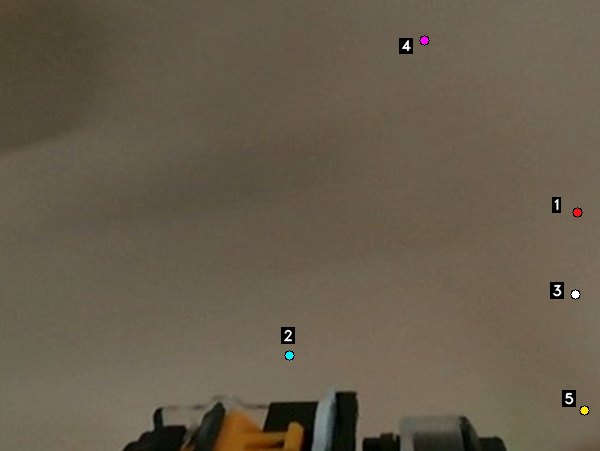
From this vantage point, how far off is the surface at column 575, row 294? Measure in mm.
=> about 491 mm
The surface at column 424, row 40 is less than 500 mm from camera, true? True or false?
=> true
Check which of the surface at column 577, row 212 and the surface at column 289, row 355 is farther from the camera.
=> the surface at column 289, row 355
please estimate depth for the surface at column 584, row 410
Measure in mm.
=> about 549 mm
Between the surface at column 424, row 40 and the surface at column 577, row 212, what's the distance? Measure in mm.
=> about 159 mm
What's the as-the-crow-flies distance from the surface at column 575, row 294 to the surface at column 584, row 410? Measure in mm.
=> about 119 mm
